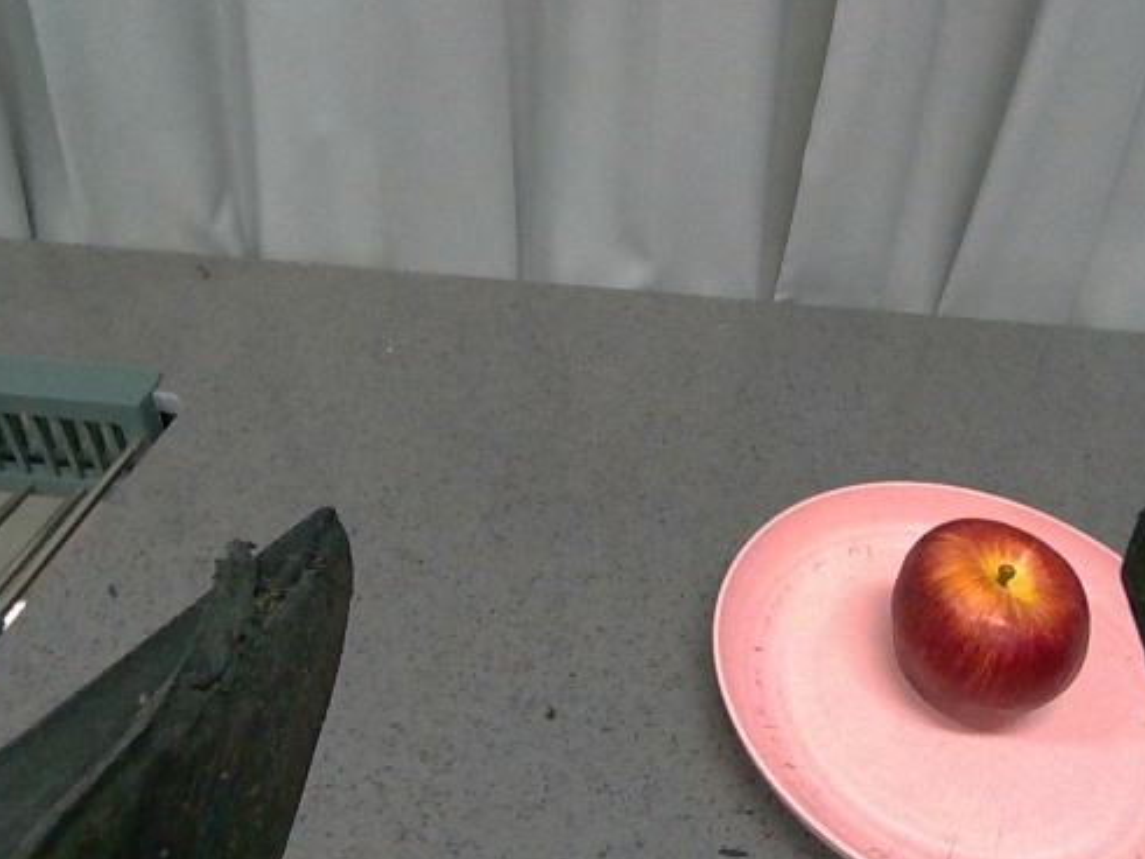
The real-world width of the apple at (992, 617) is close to 3 in.
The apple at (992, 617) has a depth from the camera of 15 in.
